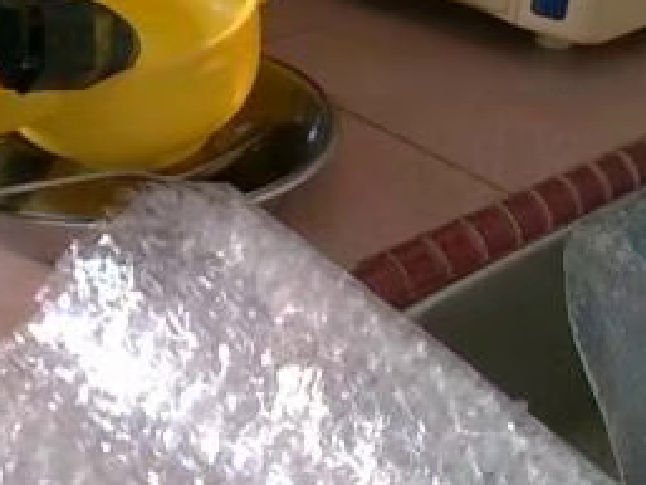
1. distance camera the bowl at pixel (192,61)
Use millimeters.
347
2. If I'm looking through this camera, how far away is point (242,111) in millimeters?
396
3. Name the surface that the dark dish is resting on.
A tiled countertop
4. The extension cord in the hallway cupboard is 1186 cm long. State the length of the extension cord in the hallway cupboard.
The extension cord is 1186 cm long.
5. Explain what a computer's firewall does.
A firewall monitors network traffic and blocks connections that its rules don't allow.
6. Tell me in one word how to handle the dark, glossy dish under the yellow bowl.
Gently
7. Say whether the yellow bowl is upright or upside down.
The yellow bowl is upright.
